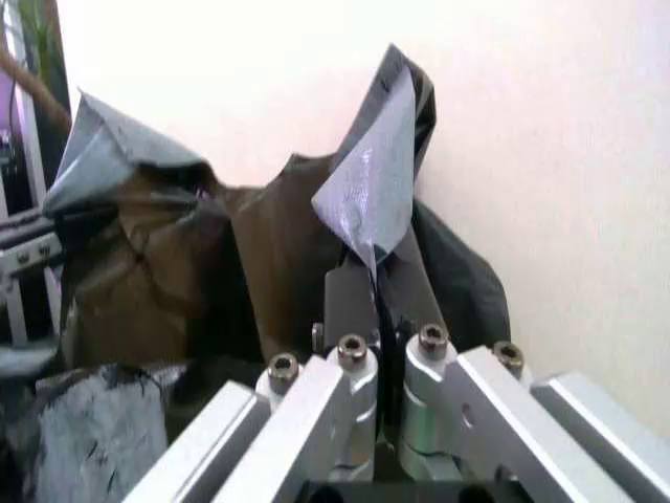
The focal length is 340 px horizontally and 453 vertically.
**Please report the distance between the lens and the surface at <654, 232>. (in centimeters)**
Roughly 35.6 centimeters.

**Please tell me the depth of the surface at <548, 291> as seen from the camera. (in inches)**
Roughly 15.7 inches from the viewpoint.

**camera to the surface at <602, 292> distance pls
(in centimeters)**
I'd say 38.0 centimeters.

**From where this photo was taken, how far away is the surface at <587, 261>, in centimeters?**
It's about 38.1 centimeters away.

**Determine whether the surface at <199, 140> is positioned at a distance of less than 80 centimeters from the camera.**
yes

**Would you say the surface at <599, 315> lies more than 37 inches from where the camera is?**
no

